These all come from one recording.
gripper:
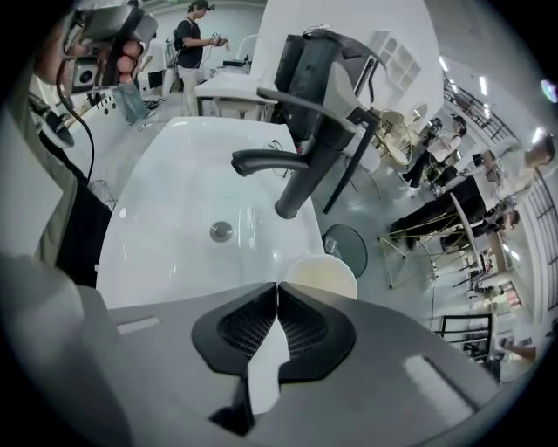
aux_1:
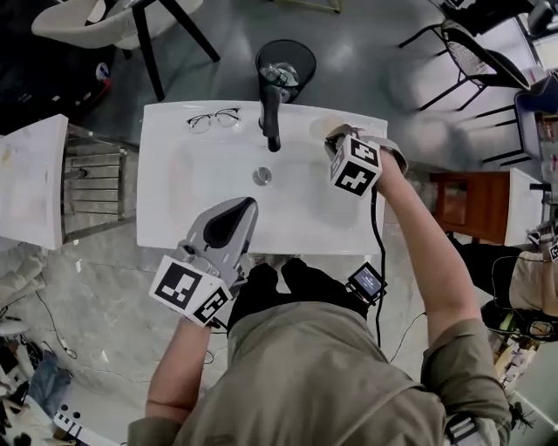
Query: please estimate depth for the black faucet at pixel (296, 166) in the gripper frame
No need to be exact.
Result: 141 mm
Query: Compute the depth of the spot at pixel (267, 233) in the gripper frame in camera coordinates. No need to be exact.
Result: 230 mm
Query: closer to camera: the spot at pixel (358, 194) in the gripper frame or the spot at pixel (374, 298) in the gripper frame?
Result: the spot at pixel (374, 298) in the gripper frame
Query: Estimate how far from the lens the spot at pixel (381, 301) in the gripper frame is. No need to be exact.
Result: 709 mm
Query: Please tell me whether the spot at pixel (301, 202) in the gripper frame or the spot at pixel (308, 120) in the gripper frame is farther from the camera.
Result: the spot at pixel (308, 120) in the gripper frame
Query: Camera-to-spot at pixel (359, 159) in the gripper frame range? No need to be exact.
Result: 526 mm
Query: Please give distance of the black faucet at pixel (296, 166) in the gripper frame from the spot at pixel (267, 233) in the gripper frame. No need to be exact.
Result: 129 mm
